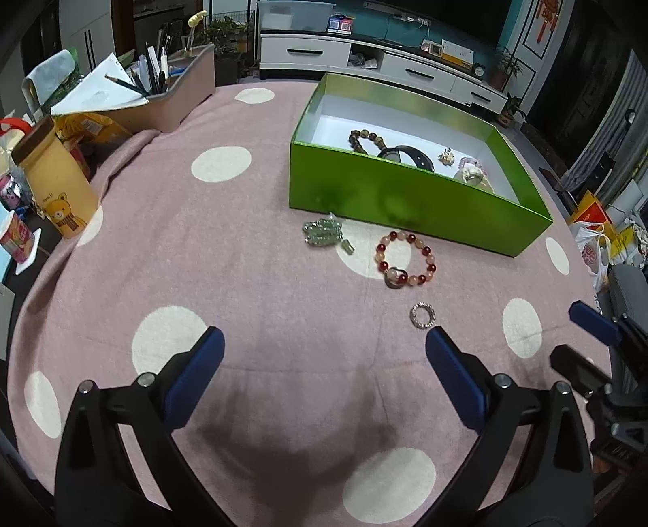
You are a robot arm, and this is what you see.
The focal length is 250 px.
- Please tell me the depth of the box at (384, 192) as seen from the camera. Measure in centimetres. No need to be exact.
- Roughly 20 centimetres.
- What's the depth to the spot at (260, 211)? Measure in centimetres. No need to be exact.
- Roughly 22 centimetres.
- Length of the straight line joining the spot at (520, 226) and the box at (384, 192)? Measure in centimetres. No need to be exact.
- Roughly 15 centimetres.
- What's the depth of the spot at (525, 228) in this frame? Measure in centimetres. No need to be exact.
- Roughly 20 centimetres.
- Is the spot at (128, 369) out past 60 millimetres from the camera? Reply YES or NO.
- YES.
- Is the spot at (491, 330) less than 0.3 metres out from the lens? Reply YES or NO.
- YES.
